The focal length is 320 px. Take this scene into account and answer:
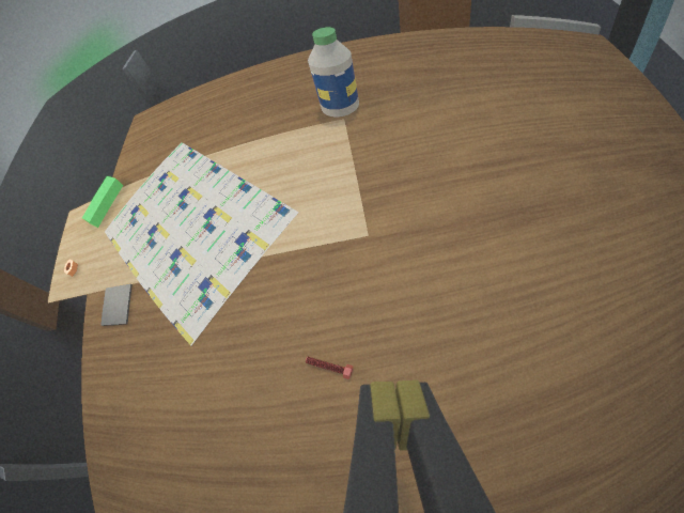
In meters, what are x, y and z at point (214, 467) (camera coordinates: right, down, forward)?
(-0.140, 0.232, 0.279)

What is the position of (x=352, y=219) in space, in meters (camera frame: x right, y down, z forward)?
(0.012, -0.043, 0.374)

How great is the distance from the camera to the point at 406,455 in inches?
10.29

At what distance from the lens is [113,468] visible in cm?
28.4

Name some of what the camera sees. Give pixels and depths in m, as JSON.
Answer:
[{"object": "nut", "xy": [71, 267], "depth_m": 0.415}, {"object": "tile", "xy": [117, 305], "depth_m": 0.378}, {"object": "bottle", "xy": [332, 74], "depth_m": 0.380}, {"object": "block", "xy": [102, 201], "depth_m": 0.450}, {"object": "bolt", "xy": [331, 367], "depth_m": 0.300}]

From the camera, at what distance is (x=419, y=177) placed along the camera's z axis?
38.4 cm

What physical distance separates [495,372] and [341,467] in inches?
7.04

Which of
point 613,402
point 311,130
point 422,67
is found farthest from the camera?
point 422,67

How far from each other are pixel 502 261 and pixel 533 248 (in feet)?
0.148

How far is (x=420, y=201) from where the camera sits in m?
0.370

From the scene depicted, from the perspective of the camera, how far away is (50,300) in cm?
41.5

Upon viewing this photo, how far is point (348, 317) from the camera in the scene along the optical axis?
1.075 ft

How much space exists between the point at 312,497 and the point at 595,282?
0.390 metres

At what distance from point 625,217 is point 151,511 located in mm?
731

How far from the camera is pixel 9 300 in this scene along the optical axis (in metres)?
1.073

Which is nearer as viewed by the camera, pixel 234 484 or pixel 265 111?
pixel 234 484

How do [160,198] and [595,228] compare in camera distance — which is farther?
[160,198]

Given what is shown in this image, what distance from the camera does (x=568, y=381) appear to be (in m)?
0.258
